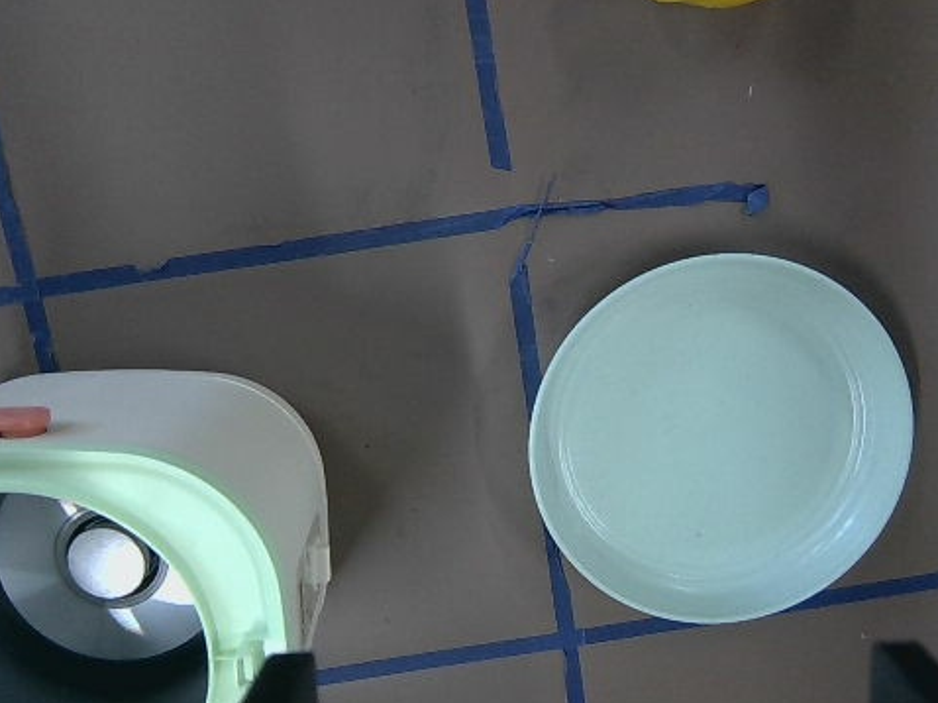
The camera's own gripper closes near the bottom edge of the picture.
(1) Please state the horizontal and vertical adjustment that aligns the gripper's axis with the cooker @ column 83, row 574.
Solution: Shift 0.216 m to the left and 0.075 m down.
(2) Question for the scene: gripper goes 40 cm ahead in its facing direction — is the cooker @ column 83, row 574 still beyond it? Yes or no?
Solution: No.
